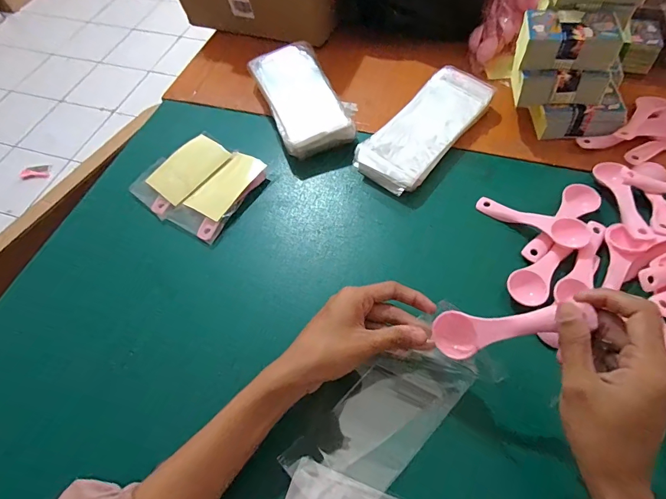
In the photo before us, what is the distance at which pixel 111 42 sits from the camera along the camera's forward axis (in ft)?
7.291

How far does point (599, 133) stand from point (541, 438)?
34.4cm

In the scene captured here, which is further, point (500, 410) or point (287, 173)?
point (287, 173)

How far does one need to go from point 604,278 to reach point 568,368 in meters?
0.175

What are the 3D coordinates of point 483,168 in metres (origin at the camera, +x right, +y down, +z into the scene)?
(0.179, -0.098, 0.450)

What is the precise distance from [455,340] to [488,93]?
324mm

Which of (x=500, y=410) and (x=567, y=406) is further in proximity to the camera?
(x=500, y=410)

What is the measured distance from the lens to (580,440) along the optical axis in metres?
0.236

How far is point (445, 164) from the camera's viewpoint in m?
0.458

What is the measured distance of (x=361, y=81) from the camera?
21.53 inches

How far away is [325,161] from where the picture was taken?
48.1 cm

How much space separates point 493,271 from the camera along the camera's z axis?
15.67 inches

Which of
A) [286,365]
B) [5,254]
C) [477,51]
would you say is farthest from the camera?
[5,254]

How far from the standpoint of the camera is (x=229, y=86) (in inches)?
22.28

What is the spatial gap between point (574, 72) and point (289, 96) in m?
0.332

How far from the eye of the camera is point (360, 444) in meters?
0.324

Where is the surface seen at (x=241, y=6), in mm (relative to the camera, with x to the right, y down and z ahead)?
(-138, -374, 579)

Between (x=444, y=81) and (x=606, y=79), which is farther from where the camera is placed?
(x=444, y=81)

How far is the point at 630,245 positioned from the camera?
1.218 feet

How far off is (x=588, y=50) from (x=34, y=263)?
0.638 m

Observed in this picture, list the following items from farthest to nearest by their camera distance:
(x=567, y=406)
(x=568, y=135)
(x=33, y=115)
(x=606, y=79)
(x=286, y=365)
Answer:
1. (x=33, y=115)
2. (x=568, y=135)
3. (x=606, y=79)
4. (x=286, y=365)
5. (x=567, y=406)

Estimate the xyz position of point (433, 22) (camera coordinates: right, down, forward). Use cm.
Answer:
(15.0, -33.8, 55.1)

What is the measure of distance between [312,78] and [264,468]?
43.6 centimetres
